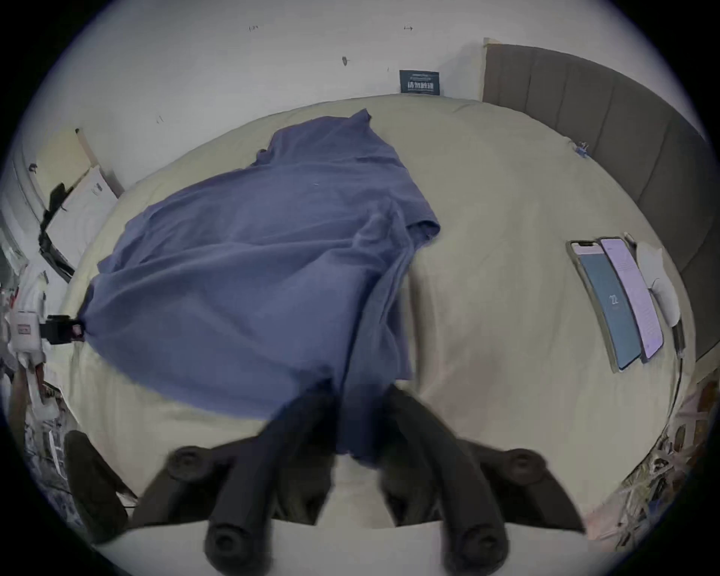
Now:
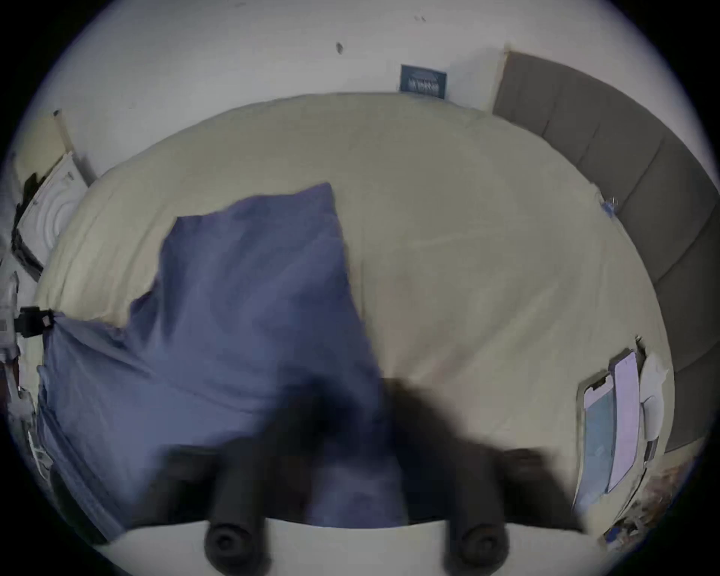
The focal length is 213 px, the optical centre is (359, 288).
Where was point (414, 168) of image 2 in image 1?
[415, 135]
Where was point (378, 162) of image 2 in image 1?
[390, 135]
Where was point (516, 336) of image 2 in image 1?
[494, 202]
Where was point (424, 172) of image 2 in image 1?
[422, 136]
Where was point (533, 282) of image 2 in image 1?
[503, 181]
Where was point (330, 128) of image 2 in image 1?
hidden
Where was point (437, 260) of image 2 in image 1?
[435, 171]
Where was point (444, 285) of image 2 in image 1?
[441, 180]
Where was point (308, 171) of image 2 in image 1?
hidden
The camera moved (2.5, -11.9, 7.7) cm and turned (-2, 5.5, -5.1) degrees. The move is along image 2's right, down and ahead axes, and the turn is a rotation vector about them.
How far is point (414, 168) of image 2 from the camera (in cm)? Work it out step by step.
Same point in image 1: (415, 135)
Lens distortion: too large to triangulate
Depth by eye ≈ 20.5 cm
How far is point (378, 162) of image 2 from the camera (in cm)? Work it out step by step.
Same point in image 1: (390, 135)
Lens distortion: too large to triangulate
Depth by eye ≈ 20.8 cm
